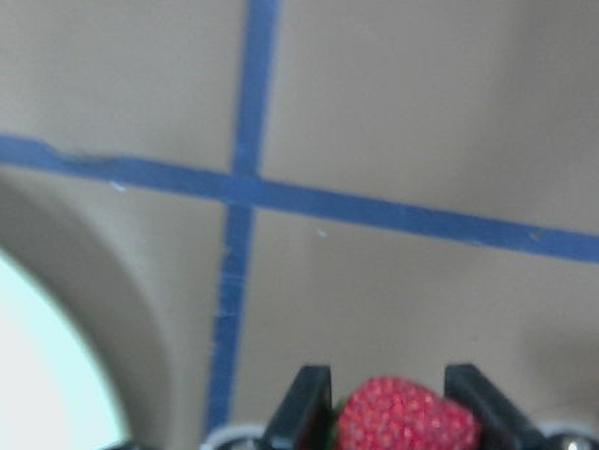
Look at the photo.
please estimate depth for point x=134, y=348
A: 16.0 inches
B: 9.0 inches
C: 5.0 inches
B
Compute the depth of point x=361, y=190 in camera coordinates.
A: 3.9 inches
B: 8.1 inches
B
Depth to point x=354, y=12, please.
A: 7.5 inches
B: 4.5 inches
A
What's the camera depth reading for point x=529, y=323?
A: 6.0 inches
B: 8.6 inches
B
